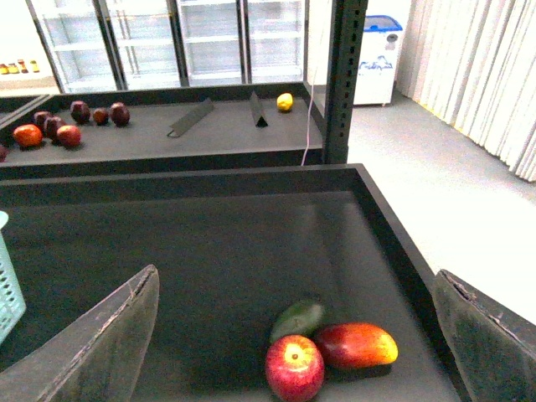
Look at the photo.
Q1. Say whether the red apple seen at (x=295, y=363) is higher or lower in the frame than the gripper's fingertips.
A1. lower

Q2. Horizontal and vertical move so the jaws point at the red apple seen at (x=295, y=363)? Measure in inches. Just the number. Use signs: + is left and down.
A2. (-1.0, 12.7)

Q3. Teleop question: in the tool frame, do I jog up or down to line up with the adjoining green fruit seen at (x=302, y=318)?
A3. down

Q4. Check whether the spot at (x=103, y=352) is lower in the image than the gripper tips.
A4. yes

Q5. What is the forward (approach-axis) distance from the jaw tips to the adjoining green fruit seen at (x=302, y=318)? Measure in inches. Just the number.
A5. 10.9

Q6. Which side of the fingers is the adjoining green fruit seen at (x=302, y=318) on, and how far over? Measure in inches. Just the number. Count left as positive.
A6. -1.7

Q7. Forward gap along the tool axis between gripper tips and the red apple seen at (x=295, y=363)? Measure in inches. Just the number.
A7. 7.6

